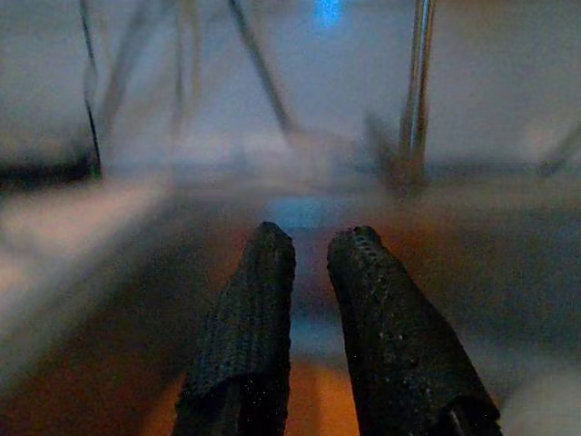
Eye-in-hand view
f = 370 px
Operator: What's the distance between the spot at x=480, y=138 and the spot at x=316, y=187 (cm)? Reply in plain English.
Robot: Roughly 19.1 centimetres.
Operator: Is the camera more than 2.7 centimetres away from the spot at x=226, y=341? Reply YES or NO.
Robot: YES
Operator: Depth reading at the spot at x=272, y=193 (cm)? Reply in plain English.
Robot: Roughly 37.7 centimetres.
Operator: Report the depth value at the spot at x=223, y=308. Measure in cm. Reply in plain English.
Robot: Looks like 6.7 centimetres.
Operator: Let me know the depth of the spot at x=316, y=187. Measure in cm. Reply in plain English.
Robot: It's 38.0 centimetres away.
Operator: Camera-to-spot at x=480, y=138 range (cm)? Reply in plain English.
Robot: Somewhere near 39.5 centimetres.
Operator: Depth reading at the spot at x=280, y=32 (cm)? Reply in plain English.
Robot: That's 38.0 centimetres.
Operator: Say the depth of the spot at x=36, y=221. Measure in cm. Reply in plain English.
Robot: Around 34.1 centimetres.
